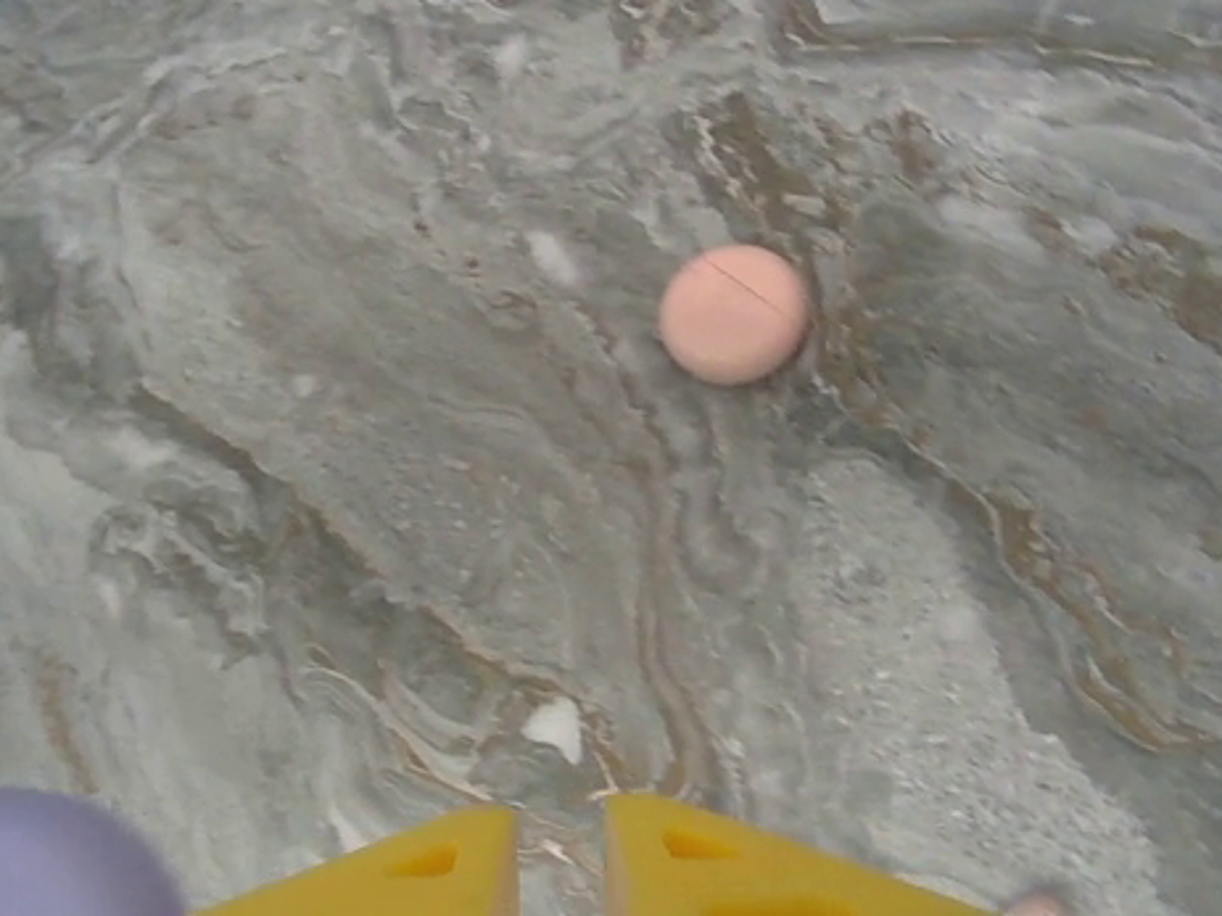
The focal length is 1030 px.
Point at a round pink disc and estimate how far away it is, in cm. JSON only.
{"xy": [735, 315], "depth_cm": 34.2}
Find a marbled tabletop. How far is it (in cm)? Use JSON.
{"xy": [1072, 484], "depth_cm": 30.6}
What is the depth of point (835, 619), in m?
0.315
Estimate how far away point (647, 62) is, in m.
0.423
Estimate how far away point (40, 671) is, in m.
0.414
